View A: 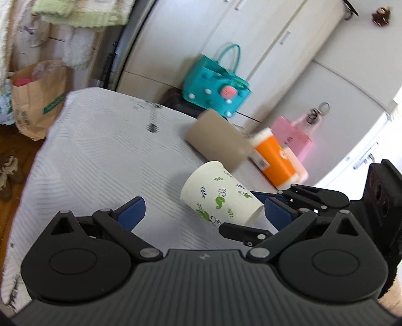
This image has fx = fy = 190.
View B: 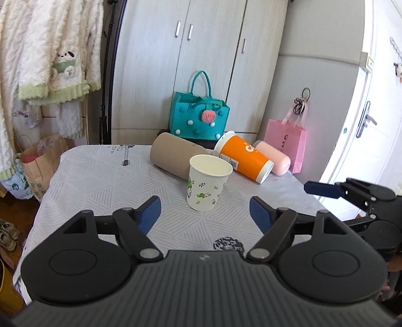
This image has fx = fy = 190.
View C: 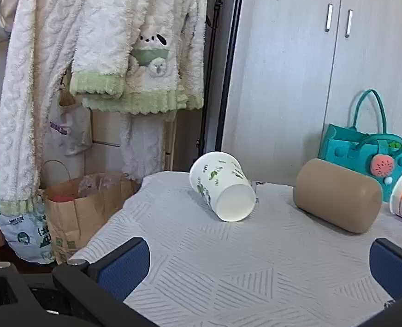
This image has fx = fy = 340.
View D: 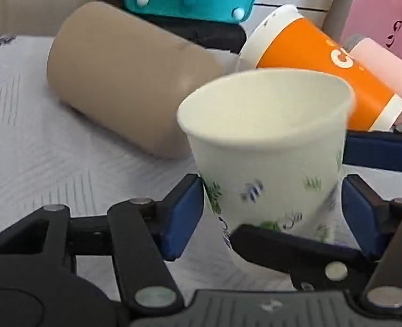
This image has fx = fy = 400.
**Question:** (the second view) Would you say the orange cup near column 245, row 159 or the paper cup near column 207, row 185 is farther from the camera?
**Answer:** the orange cup

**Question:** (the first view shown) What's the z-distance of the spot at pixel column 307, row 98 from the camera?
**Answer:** about 107.2 centimetres

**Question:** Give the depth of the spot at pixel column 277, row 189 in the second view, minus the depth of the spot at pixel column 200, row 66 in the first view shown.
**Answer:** -35.1 centimetres

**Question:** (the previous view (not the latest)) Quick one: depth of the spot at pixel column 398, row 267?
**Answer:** about 10.2 centimetres

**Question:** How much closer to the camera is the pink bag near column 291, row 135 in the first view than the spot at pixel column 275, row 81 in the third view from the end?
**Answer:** 20.1 centimetres

